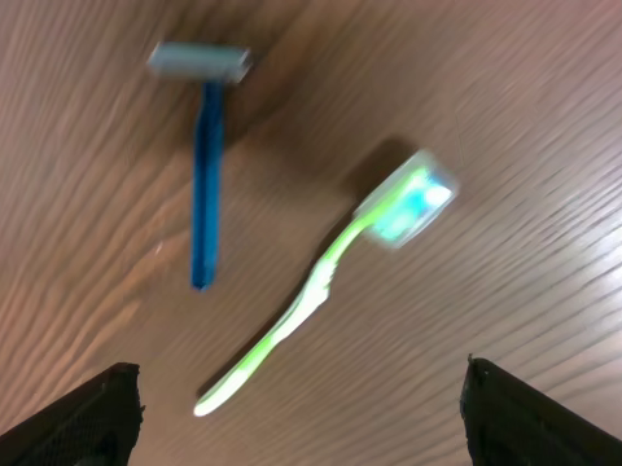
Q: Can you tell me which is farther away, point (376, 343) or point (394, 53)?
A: Point (376, 343).
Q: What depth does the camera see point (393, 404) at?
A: Around 8.1 in.
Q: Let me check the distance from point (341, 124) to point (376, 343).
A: Around 4.0 in.
